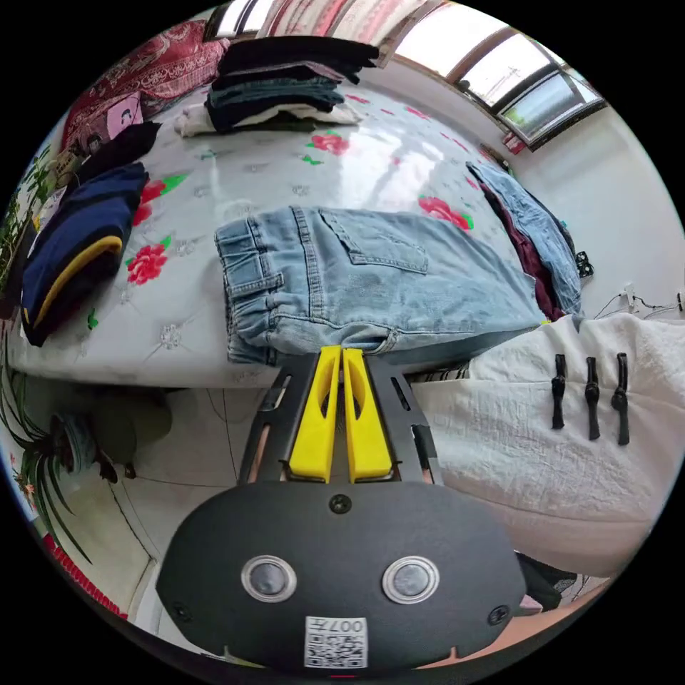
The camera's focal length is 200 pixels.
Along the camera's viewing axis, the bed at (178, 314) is 9 in out.
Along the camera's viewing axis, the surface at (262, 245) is 8 in out.
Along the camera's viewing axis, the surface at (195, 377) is 9 in out.
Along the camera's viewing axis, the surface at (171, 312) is 8 in out.
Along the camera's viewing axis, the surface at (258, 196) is 12 in out.
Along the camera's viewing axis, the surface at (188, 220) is 10 in out.
